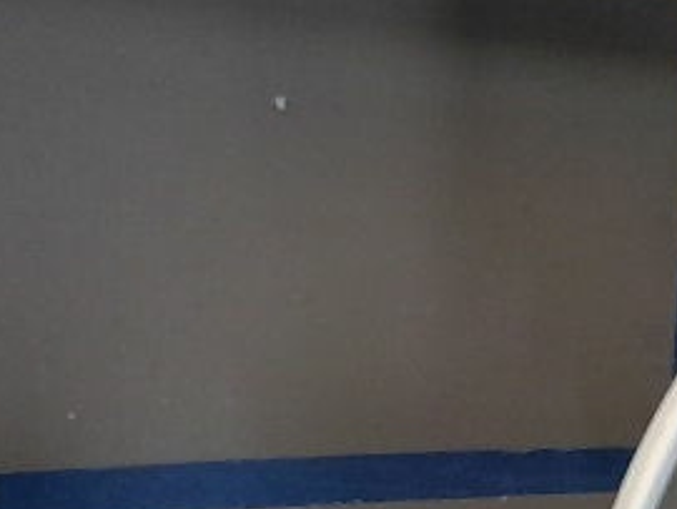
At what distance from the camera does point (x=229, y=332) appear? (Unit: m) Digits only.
0.216
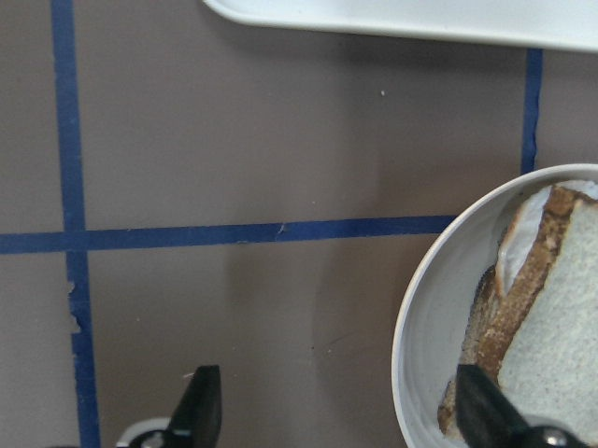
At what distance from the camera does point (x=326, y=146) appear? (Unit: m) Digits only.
0.224
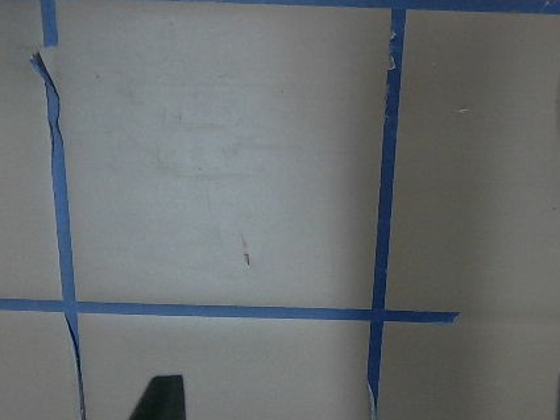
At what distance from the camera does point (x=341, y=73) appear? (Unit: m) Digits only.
0.423
